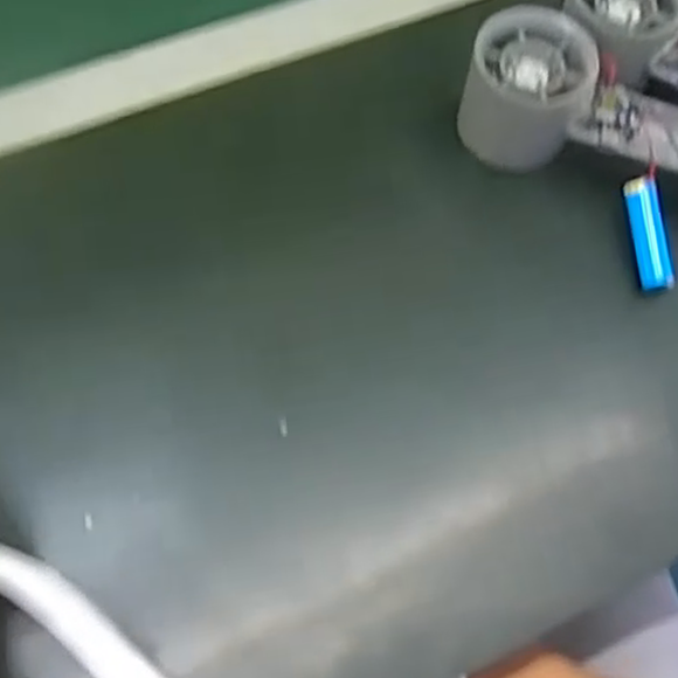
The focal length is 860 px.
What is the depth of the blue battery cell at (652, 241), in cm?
40.4
